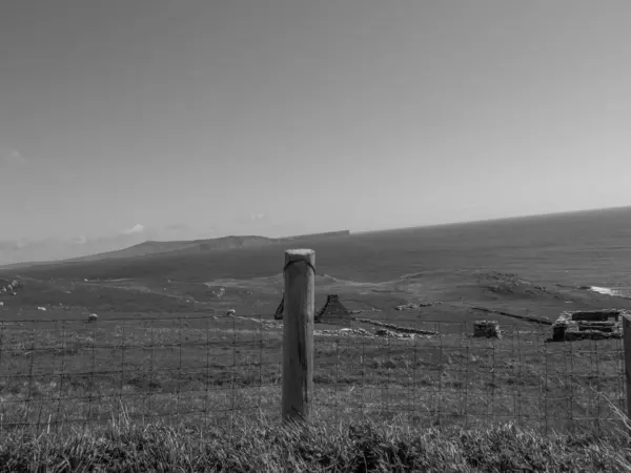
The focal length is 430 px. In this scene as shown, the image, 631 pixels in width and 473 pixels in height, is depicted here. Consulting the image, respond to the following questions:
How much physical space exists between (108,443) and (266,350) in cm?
1261

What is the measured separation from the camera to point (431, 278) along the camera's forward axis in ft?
227

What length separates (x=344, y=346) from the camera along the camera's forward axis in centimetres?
1709

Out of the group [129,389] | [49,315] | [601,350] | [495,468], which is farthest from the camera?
[49,315]

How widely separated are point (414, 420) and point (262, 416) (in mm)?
3098

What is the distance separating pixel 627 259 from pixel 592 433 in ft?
289

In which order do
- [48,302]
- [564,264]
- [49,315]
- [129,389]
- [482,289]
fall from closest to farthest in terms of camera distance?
[129,389], [49,315], [48,302], [482,289], [564,264]

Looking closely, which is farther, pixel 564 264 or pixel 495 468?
pixel 564 264

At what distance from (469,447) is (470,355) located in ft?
38.9

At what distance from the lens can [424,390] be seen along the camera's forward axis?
998 centimetres

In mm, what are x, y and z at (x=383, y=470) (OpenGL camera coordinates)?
(568, -1958, -3604)

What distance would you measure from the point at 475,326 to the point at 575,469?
2195 centimetres

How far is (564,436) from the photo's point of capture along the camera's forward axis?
4.47m

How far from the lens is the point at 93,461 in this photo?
12.7ft

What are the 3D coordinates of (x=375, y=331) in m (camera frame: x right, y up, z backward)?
(4.12, -6.49, -29.36)

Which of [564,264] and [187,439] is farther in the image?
[564,264]

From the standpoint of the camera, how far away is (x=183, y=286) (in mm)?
64688

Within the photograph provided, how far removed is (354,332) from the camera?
26.9m

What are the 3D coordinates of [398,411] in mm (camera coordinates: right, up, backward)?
(1488, -3156, -7762)

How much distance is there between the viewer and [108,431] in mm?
4352

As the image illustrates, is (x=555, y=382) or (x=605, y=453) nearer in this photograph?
(x=605, y=453)

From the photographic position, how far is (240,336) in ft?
68.3

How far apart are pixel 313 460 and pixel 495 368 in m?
10.2
